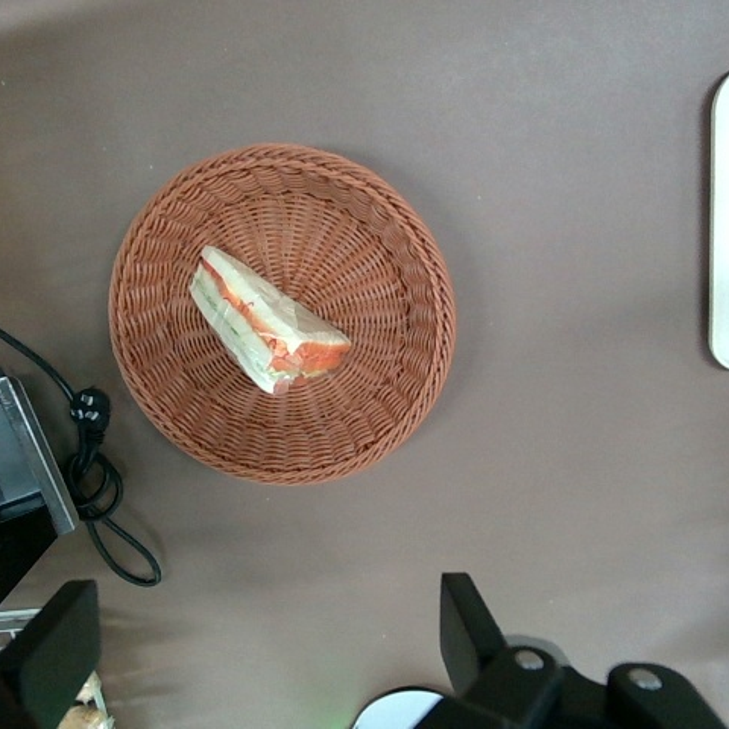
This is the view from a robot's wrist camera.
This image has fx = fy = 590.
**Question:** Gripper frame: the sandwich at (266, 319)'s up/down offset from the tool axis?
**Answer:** 4.4 cm up

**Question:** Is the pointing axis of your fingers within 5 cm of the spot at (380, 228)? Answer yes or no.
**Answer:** no

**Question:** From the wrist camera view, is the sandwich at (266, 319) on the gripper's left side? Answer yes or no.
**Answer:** yes

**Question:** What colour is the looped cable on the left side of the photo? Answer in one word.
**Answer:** Black

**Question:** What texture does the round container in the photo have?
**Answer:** A woven, wicker-like texture

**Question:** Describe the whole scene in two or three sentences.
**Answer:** A round, reddish-brown woven basket holding a triangular sandwich sits on a plain grey-brown surface. A black cable with a plug lies bundled at the left beside a metallic object, and a white object with rounded corners is partly visible at the right edge. Dark gripper parts show along the bottom of the view.

